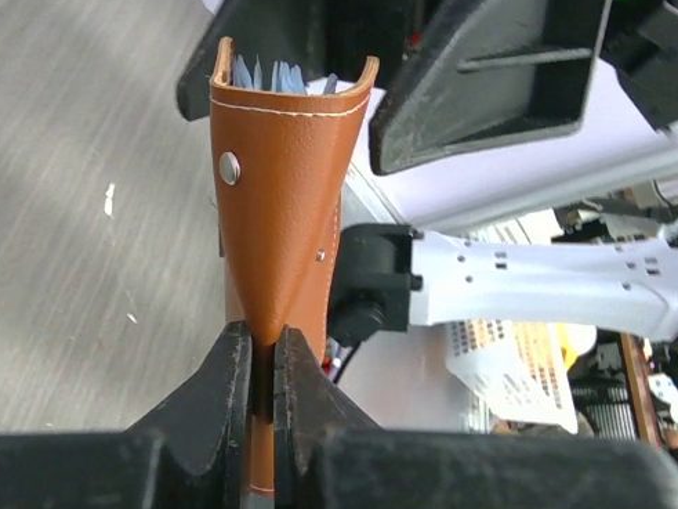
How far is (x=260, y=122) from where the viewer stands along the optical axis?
115 mm

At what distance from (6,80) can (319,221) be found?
0.35 m

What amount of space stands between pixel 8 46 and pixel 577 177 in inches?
25.62

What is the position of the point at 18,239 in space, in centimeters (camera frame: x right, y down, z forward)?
(-20.2, -0.9, 35.4)

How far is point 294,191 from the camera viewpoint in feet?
0.40

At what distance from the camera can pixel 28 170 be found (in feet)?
1.23

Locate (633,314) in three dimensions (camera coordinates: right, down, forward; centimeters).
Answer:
(20.6, 4.3, 44.7)

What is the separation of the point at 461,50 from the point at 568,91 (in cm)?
4.9

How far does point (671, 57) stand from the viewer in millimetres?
276

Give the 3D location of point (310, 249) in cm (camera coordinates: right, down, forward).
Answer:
(-0.7, -0.1, 13.3)

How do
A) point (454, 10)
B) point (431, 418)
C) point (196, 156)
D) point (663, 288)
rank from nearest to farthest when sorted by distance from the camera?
point (454, 10) < point (663, 288) < point (196, 156) < point (431, 418)

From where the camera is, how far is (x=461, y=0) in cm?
15.9

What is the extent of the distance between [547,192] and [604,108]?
12.4 cm

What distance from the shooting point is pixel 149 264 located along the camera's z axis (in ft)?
1.47

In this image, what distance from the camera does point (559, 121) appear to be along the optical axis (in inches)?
7.66

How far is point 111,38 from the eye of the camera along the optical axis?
47.4cm

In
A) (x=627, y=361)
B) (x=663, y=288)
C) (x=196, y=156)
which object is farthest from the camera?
(x=627, y=361)

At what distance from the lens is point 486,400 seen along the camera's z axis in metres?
0.93

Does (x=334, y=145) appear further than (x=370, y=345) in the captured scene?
No

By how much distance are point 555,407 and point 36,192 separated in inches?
30.53

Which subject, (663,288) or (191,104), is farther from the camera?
(663,288)

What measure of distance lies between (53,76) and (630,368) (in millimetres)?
3001

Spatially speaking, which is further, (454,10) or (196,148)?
(196,148)
